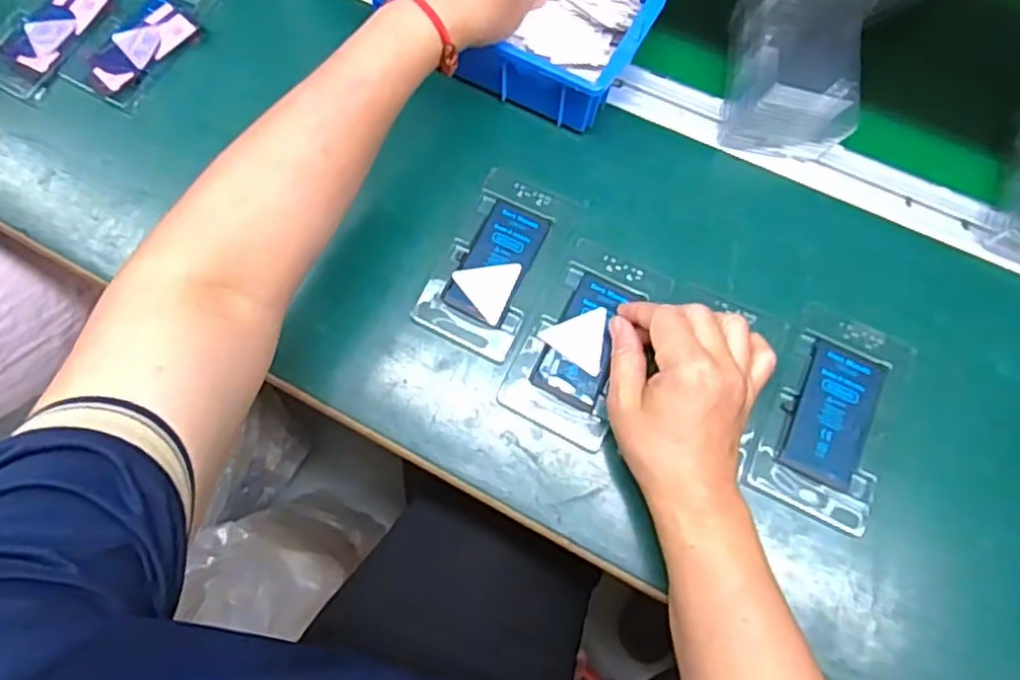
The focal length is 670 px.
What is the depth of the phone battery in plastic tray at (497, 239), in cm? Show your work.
Endpoints: (542, 187), (456, 345)
Real size ≈ 12.6 cm
Apparent size = √((542 - 456)² + (345 - 187)²) = 180 px
Distance from the camera = focal length · real size / apparent size = 670 · 12.6 / 180 = 46.9 cm
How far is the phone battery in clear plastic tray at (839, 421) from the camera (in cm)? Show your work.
Endpoints: (859, 321), (795, 511)
Real size ≈ 12.7 cm
Apparent size = √((859 - 795)² + (511 - 321)²) = 200 px
Distance from the camera = focal length · real size / apparent size = 670 · 12.7 / 200 = 42.5 cm
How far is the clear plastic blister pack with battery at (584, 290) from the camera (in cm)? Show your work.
Endpoints: (625, 260), (543, 429)
Real size ≈ 12.5 cm
Apparent size = √((625 - 543)² + (429 - 260)²) = 188 px
Distance from the camera = focal length · real size / apparent size = 670 · 12.5 / 188 = 44.5 cm
